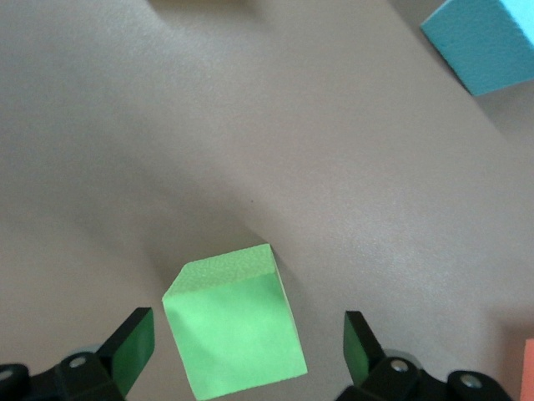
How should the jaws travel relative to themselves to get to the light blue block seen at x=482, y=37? 12.8 centimeters right, 15.3 centimeters up and 2.7 centimeters forward to get there.
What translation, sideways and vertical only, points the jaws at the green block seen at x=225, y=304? Translate 1.0 centimeters left and 1.7 centimeters up.
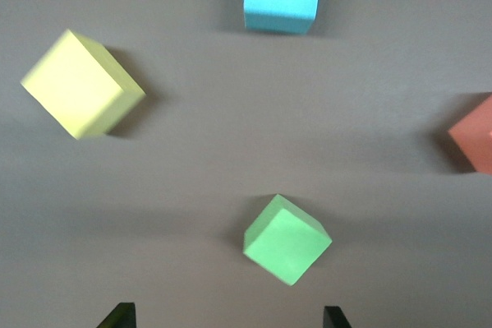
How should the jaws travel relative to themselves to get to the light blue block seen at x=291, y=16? 4.5 centimeters right, 20.5 centimeters up and 11.6 centimeters forward to get there.
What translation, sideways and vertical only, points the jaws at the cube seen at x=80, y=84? Translate 13.5 centimeters left and 15.2 centimeters up.
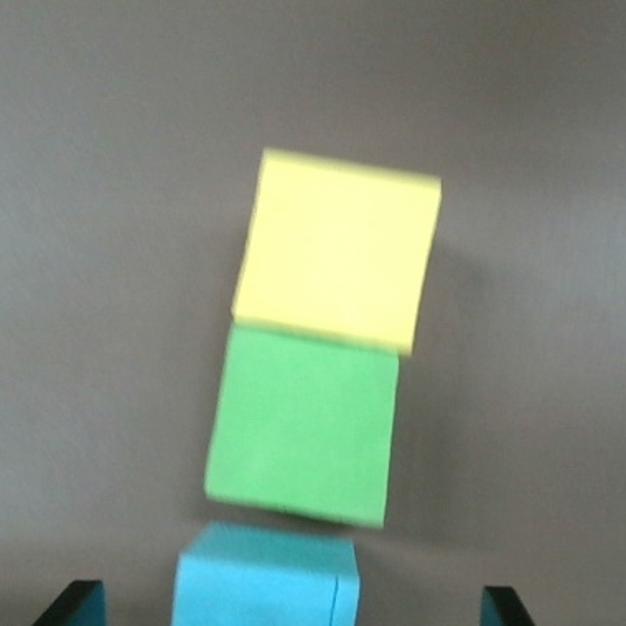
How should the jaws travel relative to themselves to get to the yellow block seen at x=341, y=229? 1.3 centimeters right, 10.7 centimeters up and 6.2 centimeters forward to get there.
